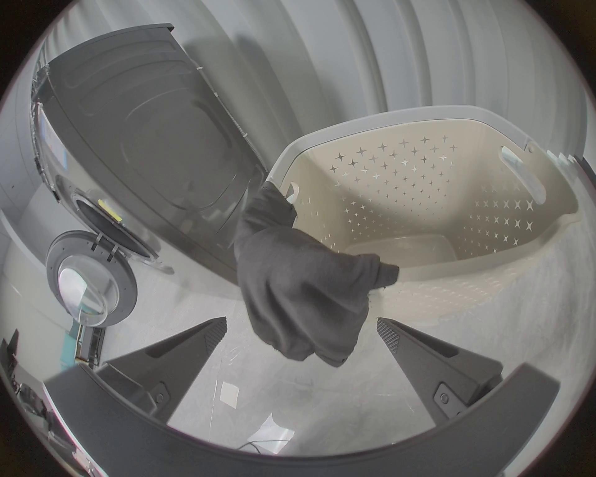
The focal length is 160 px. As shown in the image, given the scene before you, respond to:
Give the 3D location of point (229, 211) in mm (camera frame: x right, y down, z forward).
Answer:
(-167, -65, 368)

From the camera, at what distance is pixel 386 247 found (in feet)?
1.439

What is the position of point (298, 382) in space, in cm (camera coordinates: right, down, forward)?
(-0.2, 37.5, 33.1)

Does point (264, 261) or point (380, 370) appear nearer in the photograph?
point (264, 261)

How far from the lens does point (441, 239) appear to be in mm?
365

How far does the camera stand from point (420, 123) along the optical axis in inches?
7.70

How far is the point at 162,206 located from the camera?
0.223 metres

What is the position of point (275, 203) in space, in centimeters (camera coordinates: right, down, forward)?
(-2.8, -4.1, 19.0)

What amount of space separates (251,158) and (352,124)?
0.337 metres

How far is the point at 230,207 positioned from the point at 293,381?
480mm

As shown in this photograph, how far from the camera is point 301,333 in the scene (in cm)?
16.2

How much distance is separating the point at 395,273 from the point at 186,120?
0.455 metres

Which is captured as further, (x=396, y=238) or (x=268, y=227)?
(x=396, y=238)

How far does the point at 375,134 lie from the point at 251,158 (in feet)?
1.219

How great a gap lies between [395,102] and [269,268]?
27.01 inches

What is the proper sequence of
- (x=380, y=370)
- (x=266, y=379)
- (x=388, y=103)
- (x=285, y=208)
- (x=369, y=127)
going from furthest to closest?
(x=388, y=103), (x=266, y=379), (x=380, y=370), (x=369, y=127), (x=285, y=208)

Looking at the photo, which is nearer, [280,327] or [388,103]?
[280,327]

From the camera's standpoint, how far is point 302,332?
0.520ft

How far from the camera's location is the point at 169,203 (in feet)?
0.770

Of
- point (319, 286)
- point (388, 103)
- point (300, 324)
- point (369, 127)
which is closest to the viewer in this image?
point (319, 286)

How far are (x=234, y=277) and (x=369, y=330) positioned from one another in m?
0.352

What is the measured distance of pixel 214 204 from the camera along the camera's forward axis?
32.8cm

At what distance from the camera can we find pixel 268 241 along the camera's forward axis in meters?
0.125
